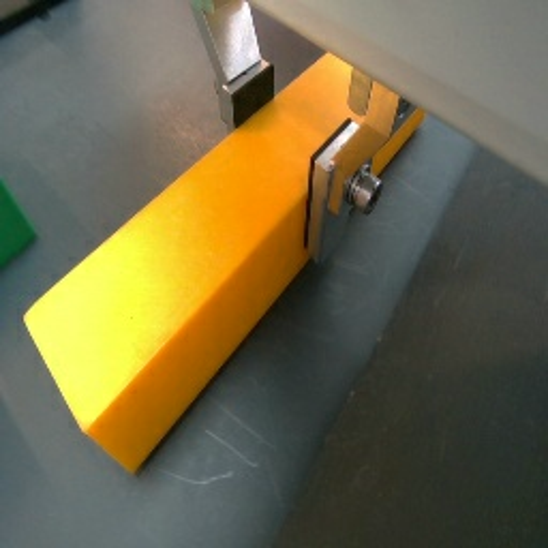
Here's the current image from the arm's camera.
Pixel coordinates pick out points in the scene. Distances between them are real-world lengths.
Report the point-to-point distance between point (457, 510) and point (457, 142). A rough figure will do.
17 cm.
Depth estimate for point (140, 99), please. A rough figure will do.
20 cm.
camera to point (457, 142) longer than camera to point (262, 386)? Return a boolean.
True
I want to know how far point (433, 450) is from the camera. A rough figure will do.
9 cm.
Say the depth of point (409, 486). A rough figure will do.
9 cm.
